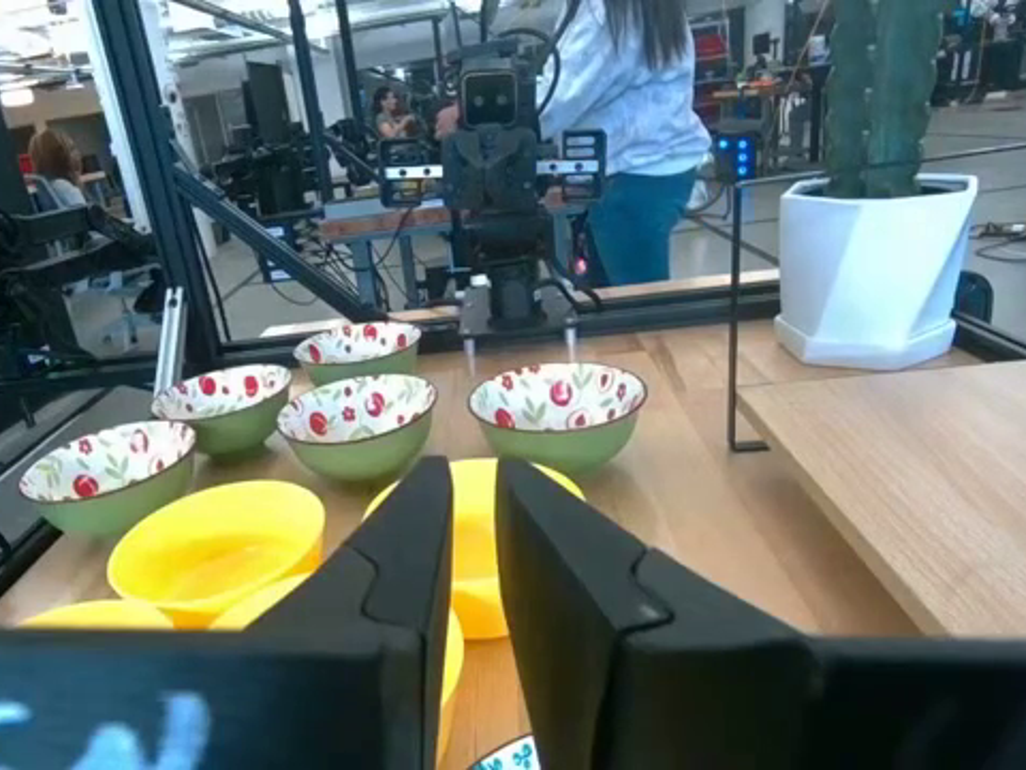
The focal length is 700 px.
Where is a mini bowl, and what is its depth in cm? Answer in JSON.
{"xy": [385, 356], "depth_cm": 54.6}
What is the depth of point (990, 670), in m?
0.034
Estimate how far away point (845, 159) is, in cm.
49.1
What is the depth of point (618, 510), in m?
0.402
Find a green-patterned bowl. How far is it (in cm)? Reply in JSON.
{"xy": [362, 418], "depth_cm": 50.1}
